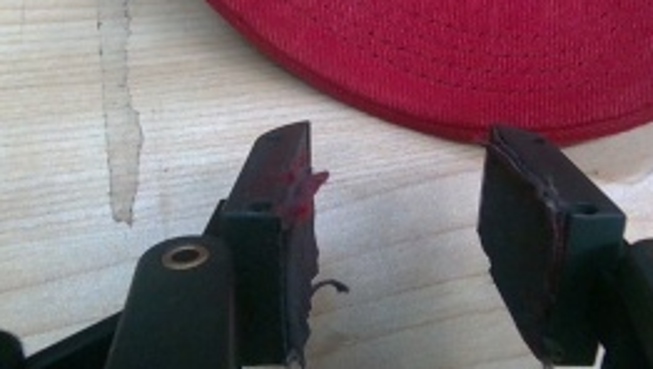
which one is more distant point (355, 295) or point (100, 46)
point (100, 46)

From the camera, how far is point (230, 223) in centimetres? Digits only.
7.3

For this photo, is point (272, 340) or point (474, 342) closer to the camera?
point (272, 340)

